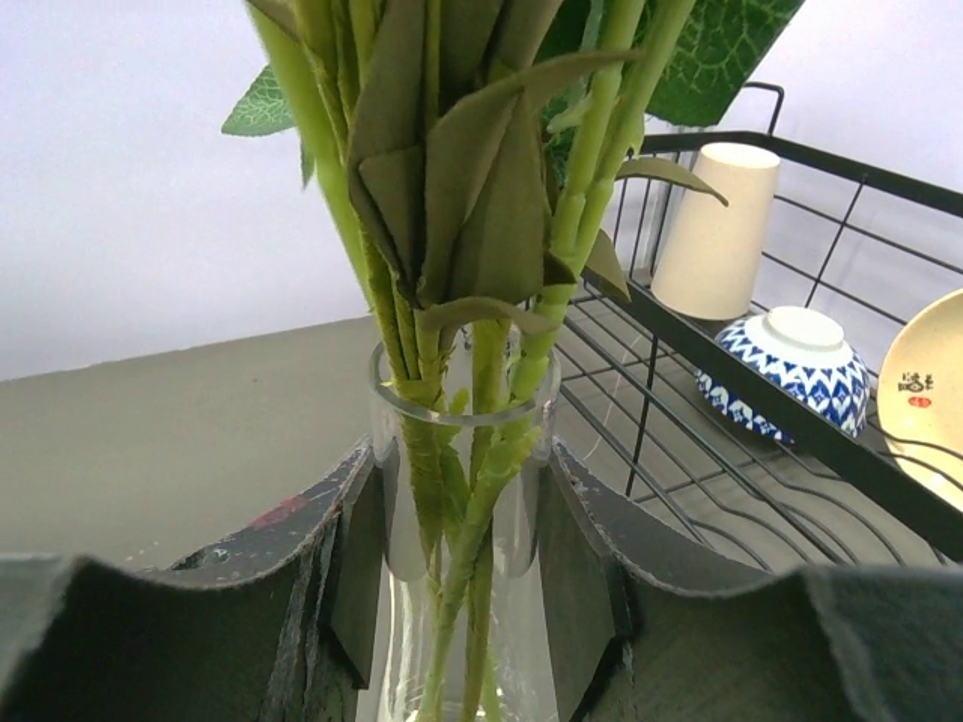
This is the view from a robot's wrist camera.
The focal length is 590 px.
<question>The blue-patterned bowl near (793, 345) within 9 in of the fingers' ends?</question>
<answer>nope</answer>
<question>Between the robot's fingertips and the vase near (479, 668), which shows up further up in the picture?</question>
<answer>the robot's fingertips</answer>
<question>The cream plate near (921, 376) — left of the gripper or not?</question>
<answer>nope</answer>
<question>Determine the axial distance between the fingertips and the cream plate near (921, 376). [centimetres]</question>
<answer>approximately 16 cm</answer>
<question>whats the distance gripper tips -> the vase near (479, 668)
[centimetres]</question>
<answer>approximately 5 cm</answer>
